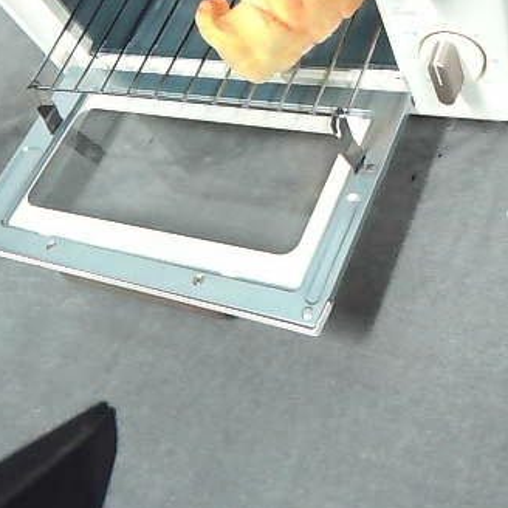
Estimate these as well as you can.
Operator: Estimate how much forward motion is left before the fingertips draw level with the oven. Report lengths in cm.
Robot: 40.2 cm
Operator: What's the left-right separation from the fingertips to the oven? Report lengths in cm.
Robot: 11.6 cm to the left
